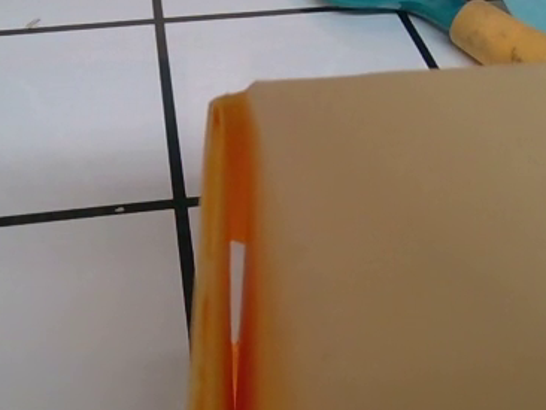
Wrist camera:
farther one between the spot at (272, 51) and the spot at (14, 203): the spot at (272, 51)
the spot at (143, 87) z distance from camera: 21.2 cm
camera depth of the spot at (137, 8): 24.7 cm
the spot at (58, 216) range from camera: 17.1 cm
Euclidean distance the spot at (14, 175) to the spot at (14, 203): 1.2 cm
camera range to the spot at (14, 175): 18.0 cm
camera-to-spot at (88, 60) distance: 22.2 cm
